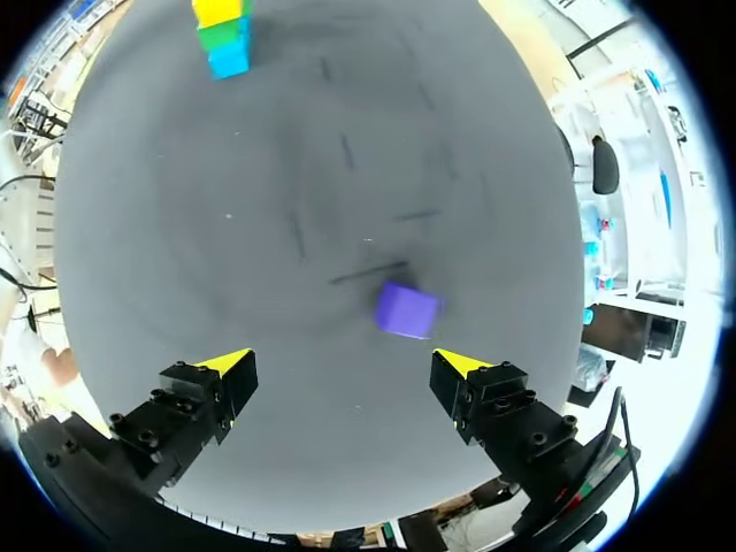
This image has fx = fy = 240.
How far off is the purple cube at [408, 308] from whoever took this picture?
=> 14.8 centimeters
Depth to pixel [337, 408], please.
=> 17.9 centimeters
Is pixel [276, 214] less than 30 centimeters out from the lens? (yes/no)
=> yes
